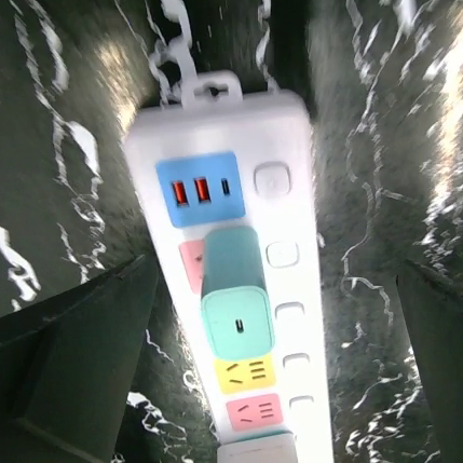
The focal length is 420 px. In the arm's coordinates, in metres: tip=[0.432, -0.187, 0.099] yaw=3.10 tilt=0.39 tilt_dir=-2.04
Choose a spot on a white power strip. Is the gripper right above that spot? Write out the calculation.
White power strip: pixel (221, 164)
Spot straight below the gripper: (259, 201)
Offset right in the picture ≈ -0.016 m
Offset up in the picture ≈ 0.019 m
Picture right, in the arm's axes = (cos(yaw), sin(yaw)) = (cos(3.10), sin(3.10)) = (-0.999, 0.042)
Picture up, in the arm's axes = (-sin(yaw), cos(yaw)) = (-0.042, -0.999)
Move = offset right × picture right + offset up × picture up = -0.016 × (-0.999, 0.042) + 0.019 × (-0.042, -0.999) = (0.015, -0.020) m
Target = tip + move = (0.432, -0.187) + (0.015, -0.020) = (0.447, -0.207) m
Distance to move = √(0.015² + (-0.020)²) = 0.025 m
Lined up (within 0.02 m)? 0.025 ≥ 0.02, so no
